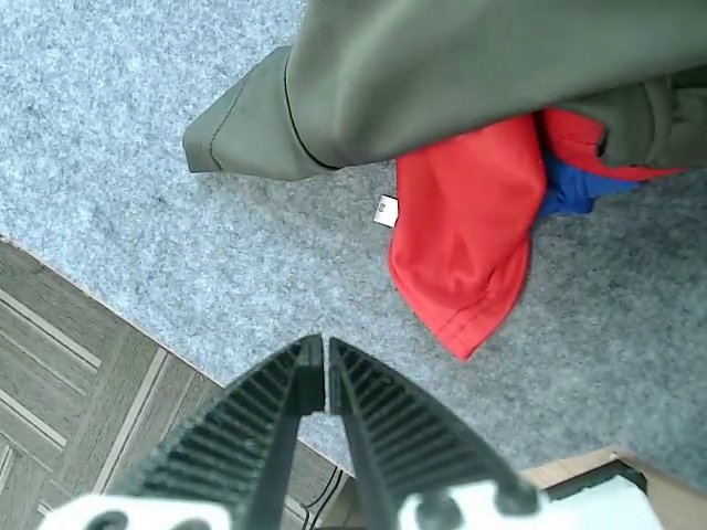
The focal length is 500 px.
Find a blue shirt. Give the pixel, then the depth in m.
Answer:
[570, 194], 0.212 m

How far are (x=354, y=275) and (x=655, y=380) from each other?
0.482 feet

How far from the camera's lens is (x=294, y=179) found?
9.49 inches

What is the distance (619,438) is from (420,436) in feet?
0.60

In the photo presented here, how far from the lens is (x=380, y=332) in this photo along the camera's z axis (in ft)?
0.85

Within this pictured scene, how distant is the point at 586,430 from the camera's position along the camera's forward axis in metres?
0.23

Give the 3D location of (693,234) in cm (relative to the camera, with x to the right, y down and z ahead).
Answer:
(14.8, -1.4, 21.6)

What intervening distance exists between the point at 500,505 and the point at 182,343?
250 mm

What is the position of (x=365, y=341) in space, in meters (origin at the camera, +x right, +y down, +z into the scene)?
(0.007, 0.040, 0.261)

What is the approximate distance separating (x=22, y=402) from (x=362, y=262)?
3.954ft

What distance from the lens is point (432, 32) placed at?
152 millimetres

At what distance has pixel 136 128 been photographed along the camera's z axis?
0.29m

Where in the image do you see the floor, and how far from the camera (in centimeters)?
(66, 363), 109.6 centimeters

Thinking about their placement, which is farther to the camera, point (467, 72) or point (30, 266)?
point (30, 266)

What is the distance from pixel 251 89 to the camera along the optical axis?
24.0 centimetres

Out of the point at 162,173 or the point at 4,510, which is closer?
the point at 162,173

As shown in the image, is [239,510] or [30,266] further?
[30,266]

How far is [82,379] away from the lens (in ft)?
3.58

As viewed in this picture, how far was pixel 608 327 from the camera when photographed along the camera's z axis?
0.23 metres

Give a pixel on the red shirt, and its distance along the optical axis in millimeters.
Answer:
(464, 233), 225 millimeters
